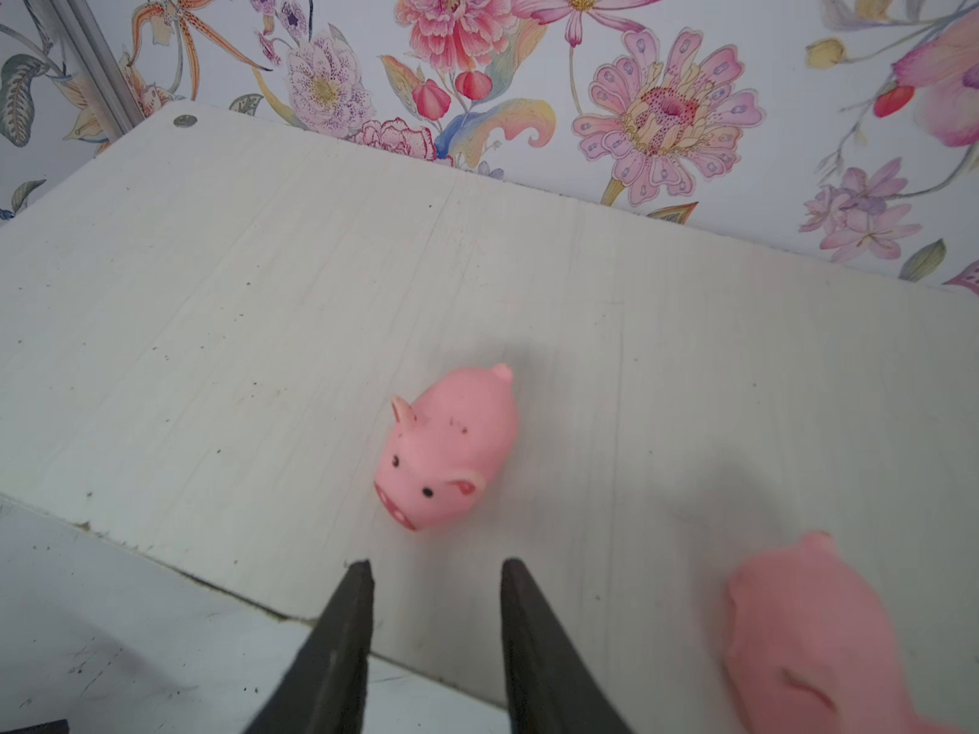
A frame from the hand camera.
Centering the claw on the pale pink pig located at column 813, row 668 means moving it 8.2 cm right and 0.9 cm down.
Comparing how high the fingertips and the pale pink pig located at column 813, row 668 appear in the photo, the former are higher.
